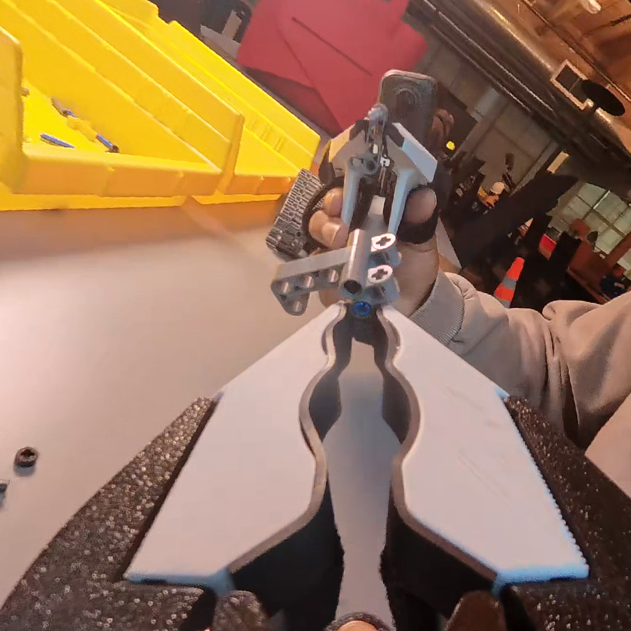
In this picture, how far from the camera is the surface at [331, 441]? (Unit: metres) 0.308m
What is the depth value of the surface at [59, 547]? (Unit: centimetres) 7.0cm
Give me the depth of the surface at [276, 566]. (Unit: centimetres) 6.5cm
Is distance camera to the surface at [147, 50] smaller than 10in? no
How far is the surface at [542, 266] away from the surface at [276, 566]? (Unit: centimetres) 395.1cm
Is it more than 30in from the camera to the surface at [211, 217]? no
